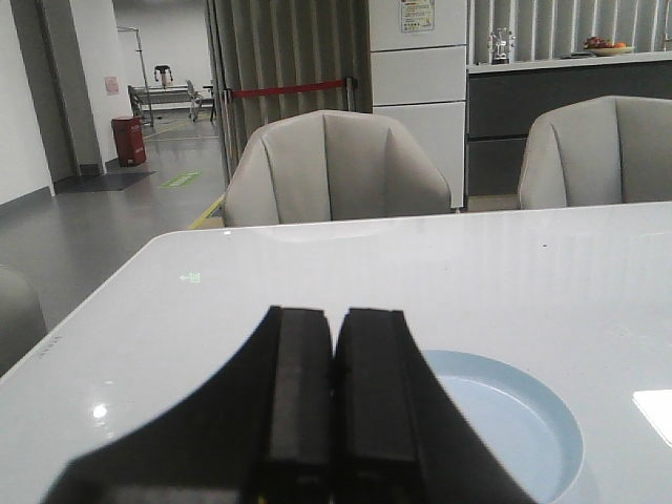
viewer distance to point x=322, y=318:
111 mm
point x=264, y=292 vs the plate at x=525, y=425 nearer camera:
the plate at x=525, y=425
point x=649, y=324 or point x=99, y=324 in front:
point x=649, y=324
point x=46, y=487 distance from lens:
359 mm
camera depth of point x=150, y=384:
472 mm
